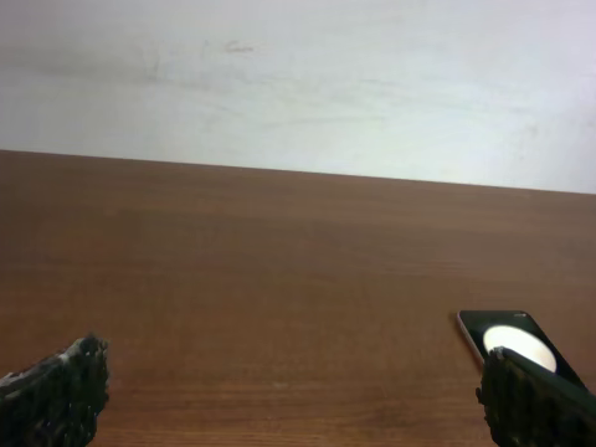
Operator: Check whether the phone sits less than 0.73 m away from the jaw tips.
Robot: yes
